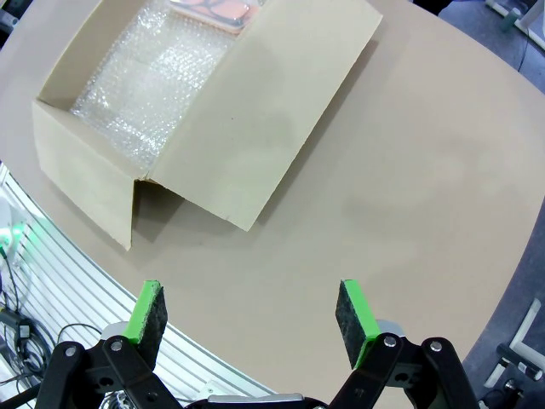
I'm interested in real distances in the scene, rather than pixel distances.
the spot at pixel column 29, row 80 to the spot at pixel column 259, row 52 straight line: 0.540 metres.
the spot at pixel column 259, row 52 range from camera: 0.303 metres.
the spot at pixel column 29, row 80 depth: 0.463 metres.
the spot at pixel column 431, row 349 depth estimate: 0.085 metres.
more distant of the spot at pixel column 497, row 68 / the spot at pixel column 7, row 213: The spot at pixel column 7, row 213.
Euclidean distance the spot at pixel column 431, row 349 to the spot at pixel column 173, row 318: 0.378 metres.
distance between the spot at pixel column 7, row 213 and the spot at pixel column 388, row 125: 0.718 metres.
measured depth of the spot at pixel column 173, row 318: 0.395 metres.
